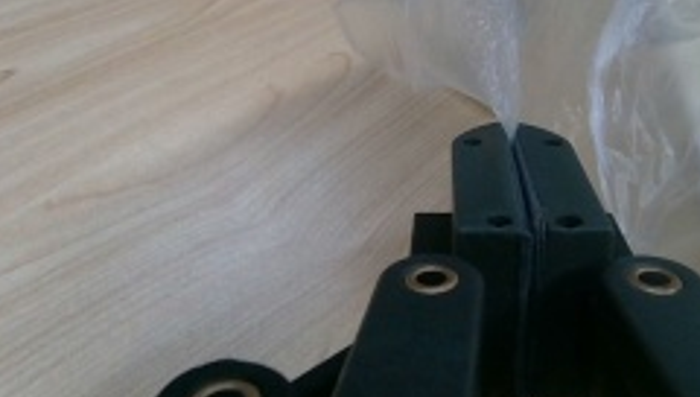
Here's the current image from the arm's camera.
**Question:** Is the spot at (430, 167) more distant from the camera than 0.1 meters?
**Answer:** yes

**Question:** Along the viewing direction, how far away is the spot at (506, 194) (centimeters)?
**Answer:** approximately 9.0 centimeters

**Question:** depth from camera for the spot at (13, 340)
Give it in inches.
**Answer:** approximately 7.7 inches

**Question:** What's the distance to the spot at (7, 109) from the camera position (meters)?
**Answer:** approximately 0.239 meters

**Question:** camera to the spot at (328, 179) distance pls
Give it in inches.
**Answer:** approximately 9.9 inches

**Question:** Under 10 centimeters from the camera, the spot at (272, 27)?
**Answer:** no

